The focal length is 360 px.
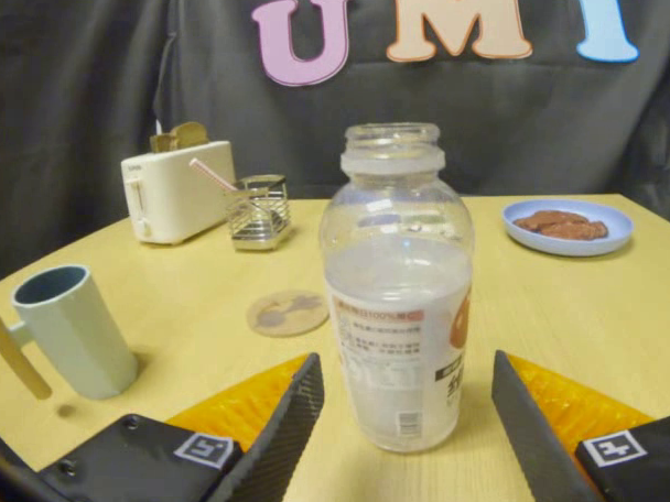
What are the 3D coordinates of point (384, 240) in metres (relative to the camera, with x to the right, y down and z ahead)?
(0.017, -0.004, 0.126)

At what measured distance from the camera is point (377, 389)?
15.0cm

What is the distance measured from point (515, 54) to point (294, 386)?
2.827 feet

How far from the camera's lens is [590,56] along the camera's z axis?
0.548 metres

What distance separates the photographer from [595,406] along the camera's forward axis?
0.274ft

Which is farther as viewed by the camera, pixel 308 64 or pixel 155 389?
pixel 308 64

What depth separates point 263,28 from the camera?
32.95 inches

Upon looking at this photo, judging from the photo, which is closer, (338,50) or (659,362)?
(659,362)

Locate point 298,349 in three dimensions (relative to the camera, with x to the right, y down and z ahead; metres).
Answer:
(-0.033, 0.093, 0.291)

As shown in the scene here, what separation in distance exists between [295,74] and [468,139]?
1.638 ft

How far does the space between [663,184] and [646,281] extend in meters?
0.542

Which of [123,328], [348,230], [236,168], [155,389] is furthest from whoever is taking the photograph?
[236,168]

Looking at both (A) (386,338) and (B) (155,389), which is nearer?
(A) (386,338)

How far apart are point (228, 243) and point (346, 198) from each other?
47.0 centimetres

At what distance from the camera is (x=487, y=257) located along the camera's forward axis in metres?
0.403

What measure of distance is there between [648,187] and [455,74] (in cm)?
56.0

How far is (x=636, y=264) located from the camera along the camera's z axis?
0.317 meters

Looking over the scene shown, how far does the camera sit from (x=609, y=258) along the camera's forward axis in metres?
0.346

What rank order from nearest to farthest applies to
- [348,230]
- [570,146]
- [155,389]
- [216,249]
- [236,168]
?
[348,230] → [155,389] → [216,249] → [570,146] → [236,168]

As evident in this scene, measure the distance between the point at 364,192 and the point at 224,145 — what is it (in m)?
0.623

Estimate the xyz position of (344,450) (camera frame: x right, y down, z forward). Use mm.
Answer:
(-3, 141, 192)

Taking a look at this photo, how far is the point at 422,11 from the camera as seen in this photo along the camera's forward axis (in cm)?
66.3

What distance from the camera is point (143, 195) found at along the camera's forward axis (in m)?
0.542
